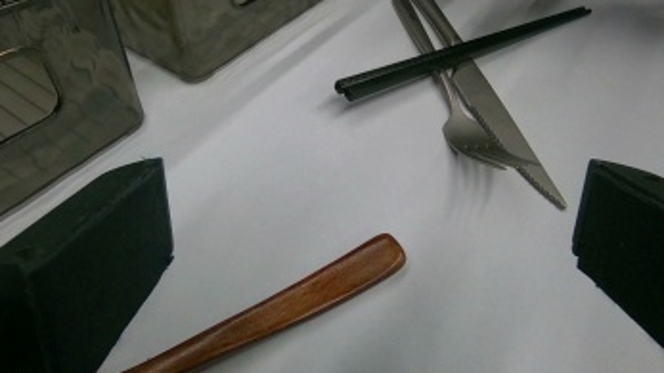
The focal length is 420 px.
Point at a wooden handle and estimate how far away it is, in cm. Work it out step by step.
Location: (293, 305)
Edges: (258, 305), (273, 334)
Size in the image = √((273 − 258)² + (334 − 305)²) = 33 px
Actual size ≈ 1.1 cm
Depth = focal length × actual size ÷ size in the image = 420 × 1.1 ÷ 33 = 14.0 cm
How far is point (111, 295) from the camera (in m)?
0.07
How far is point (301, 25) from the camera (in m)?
0.28
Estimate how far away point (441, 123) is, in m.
0.23
